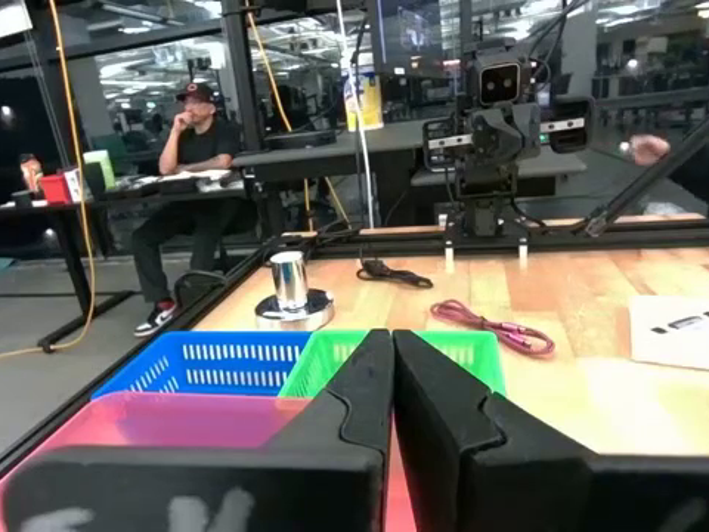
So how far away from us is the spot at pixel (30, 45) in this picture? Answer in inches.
About 149.5 in.
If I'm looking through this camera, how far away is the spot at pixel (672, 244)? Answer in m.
About 0.691 m.
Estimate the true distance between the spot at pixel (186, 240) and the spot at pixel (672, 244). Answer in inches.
About 105.4 in.
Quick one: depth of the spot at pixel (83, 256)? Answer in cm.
About 328.4 cm.
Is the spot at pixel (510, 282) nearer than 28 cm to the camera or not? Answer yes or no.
No.
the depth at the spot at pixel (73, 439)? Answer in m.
About 0.306 m.
